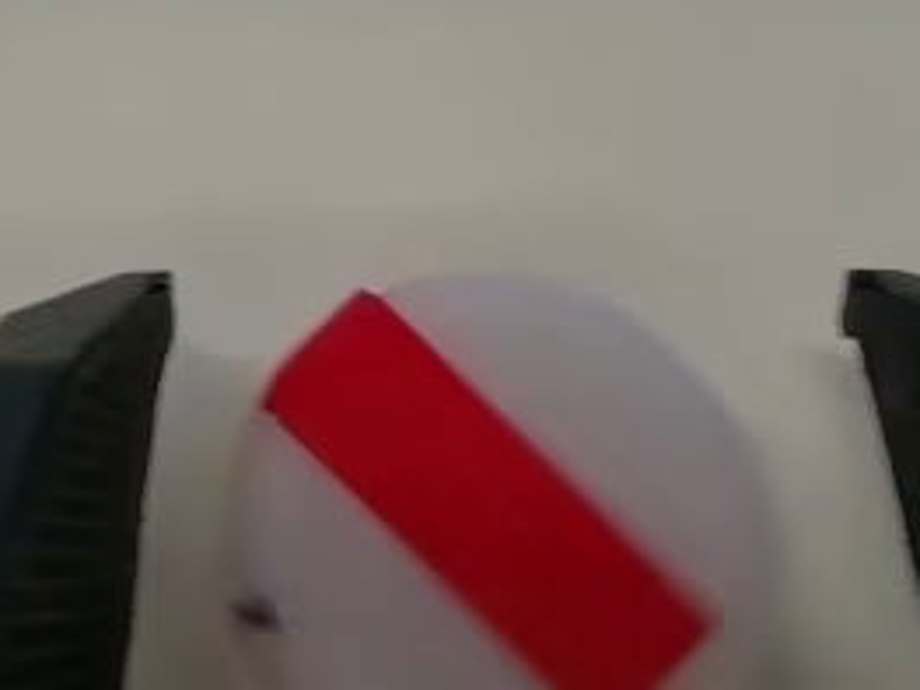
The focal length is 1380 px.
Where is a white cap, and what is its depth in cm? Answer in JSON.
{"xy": [512, 569], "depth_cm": 8.5}
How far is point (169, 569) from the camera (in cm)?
9.4
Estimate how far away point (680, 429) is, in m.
0.09
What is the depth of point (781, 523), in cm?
9.6
